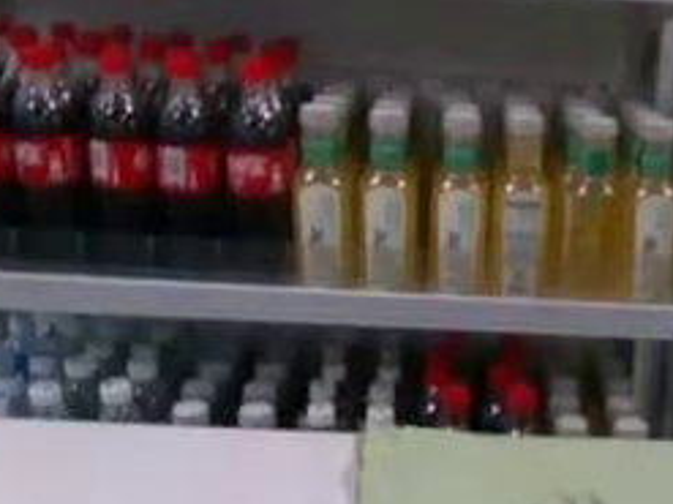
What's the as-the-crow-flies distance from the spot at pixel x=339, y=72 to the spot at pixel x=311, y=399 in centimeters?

Looks like 46.5 centimeters.

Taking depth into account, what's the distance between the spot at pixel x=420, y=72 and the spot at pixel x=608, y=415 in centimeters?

I get 54.5 centimeters.

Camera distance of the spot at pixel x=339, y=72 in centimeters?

It's roughly 128.6 centimeters from the lens.

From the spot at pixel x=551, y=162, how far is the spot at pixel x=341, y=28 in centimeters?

That's roughly 40.5 centimeters.

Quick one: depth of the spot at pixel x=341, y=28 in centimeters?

Roughly 127.2 centimeters.

